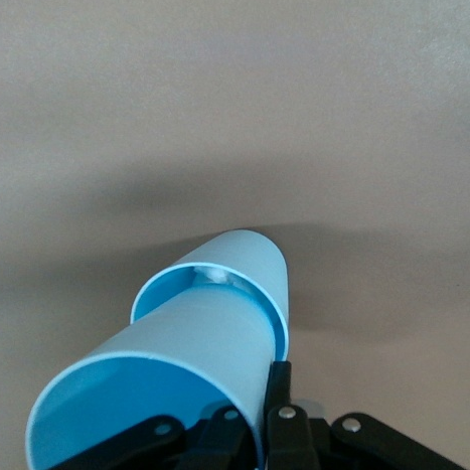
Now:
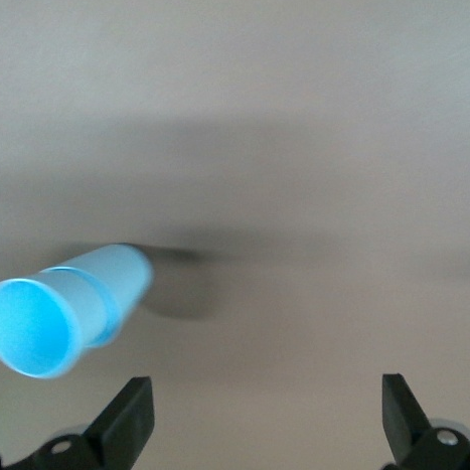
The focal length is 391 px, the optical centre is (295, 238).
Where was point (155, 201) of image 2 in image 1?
[287, 151]
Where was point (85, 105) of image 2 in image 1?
[157, 15]
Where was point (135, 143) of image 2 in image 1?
[245, 60]
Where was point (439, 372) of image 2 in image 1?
out of view
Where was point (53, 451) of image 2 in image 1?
on the gripper
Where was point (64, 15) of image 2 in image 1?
out of view
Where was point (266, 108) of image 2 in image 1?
out of view
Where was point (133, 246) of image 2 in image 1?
[258, 232]
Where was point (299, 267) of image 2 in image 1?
out of view
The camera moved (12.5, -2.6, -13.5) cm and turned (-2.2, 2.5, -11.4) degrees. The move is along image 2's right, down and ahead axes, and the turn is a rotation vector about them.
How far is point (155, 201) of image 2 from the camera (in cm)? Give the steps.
Same point in image 1: (287, 151)
Lens distortion: small
Without the rotation = (287, 151) rotated by (2.2, -2.5, 11.4) degrees = (289, 134)
Shift in x = 289 - 155 = 134 px
Pixels from centre = 289 - 295 = -6 px
Depth = (focal length × move right - pixels from centre × move ahead) / shift = (391 × 12.5 - (-6) × (-13.5)) / 134 = (4887.5 - 81) / 134 = 4806.5 / 134 = 35.9 cm
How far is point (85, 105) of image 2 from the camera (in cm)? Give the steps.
Same point in image 1: (157, 15)
Lens distortion: small
Without the rotation = (157, 15) rotated by (2.2, -2.5, 11.4) degrees = (184, -34)
Shift in y = -34 - 105 = -139 px
Pixels from centre = -34 - 238 = -272 px
Depth = (focal length × move down - pixels from centre × move ahead) / shift = (391 × (-2.6) - (-272) × (-13.5)) / (-139) = (-1016.6 - 3672) / (-139) = -4688.6 / (-139) = 33.7 cm
